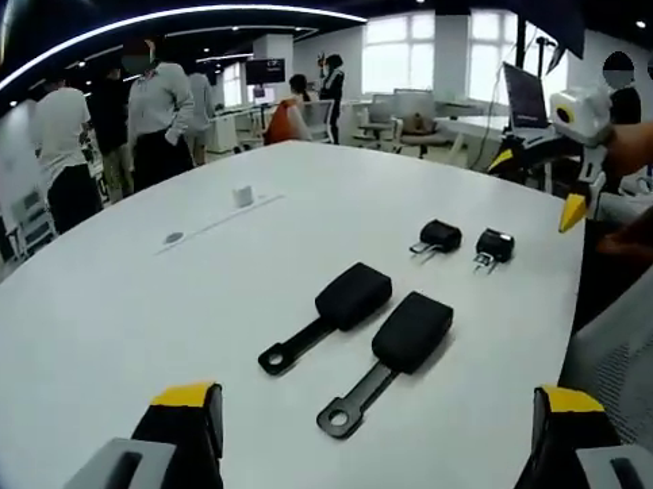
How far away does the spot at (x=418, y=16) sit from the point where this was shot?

Measured from the camera, the spot at (x=418, y=16) is 143.7 inches away.

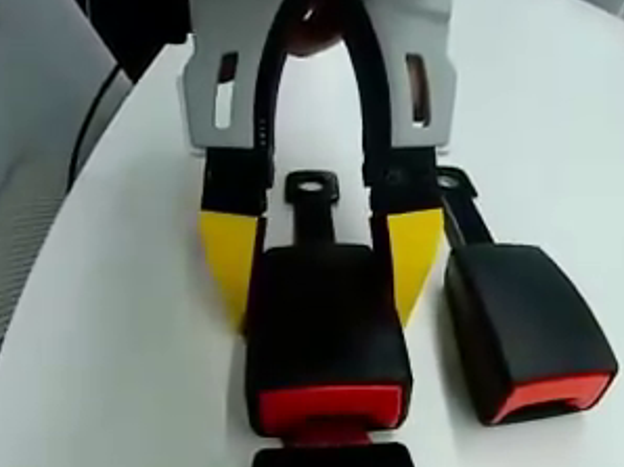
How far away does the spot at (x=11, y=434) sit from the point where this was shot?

Measured from the camera, the spot at (x=11, y=434) is 5.2 inches away.

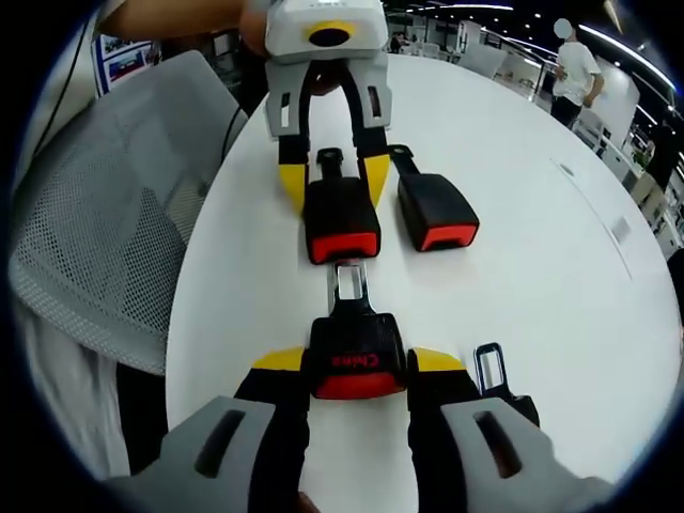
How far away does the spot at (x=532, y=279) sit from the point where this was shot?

Measured from the camera, the spot at (x=532, y=279) is 6.1 inches away.

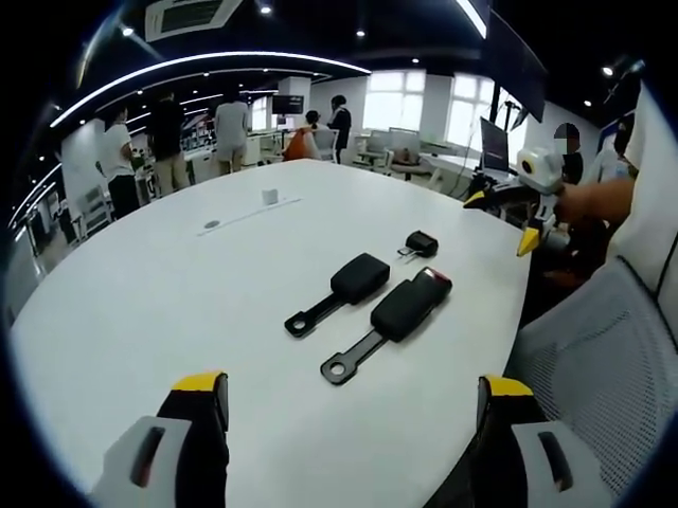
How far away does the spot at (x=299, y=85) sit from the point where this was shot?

Measured from the camera, the spot at (x=299, y=85) is 167.3 inches away.

